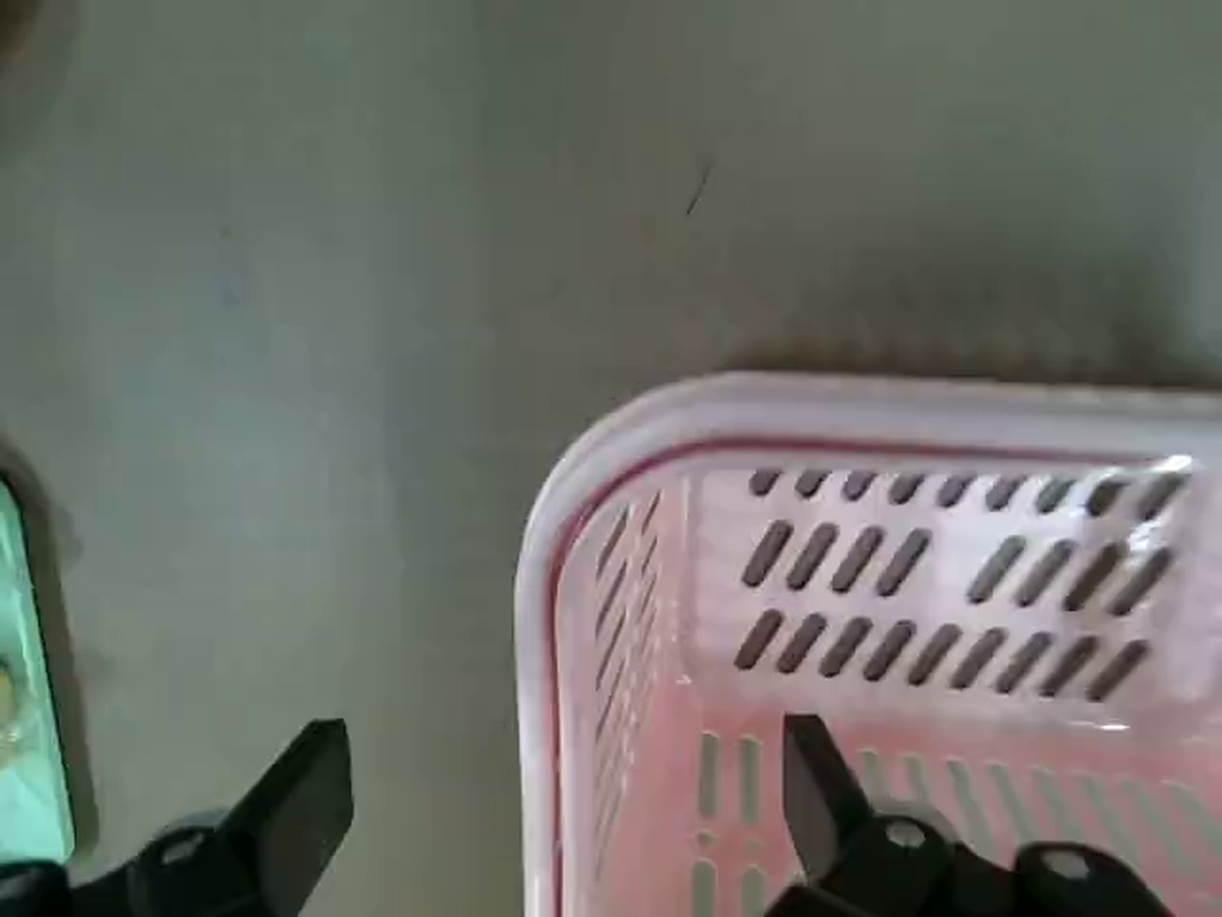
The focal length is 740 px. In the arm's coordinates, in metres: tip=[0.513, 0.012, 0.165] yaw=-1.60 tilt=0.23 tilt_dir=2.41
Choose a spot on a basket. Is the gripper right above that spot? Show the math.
Basket: pixel (961, 572)
Going straight down, the gripper lands at: (585, 681)
Gap right in the picture ≈ 0.125 m
Gap up in the picture ≈ -0.031 m (as if seen from straight overhead; perspective puts the point's pixel above the landing spot)
Picture right, in the arm's axes = (cos(yaw), sin(yaw)) = (cos(-1.60), sin(-1.60)) = (-0.029, -1.000)
Picture up, in the arm's axes = (-sin(yaw), cos(yaw)) = (1.000, -0.029)
Move = gap right × picture right + gap up × picture up = 0.125 × (-0.029, -1.000) + (-0.031) × (1.000, -0.029) = (-0.035, -0.124) m
Target = tip + move = (0.513, 0.012) + (-0.035, -0.124) = (0.478, -0.112) m
Distance to move = √((-0.035)² + (-0.124)²) = 0.129 m
Lined up (within 0.02 m)? 0.129 ≥ 0.02, so no
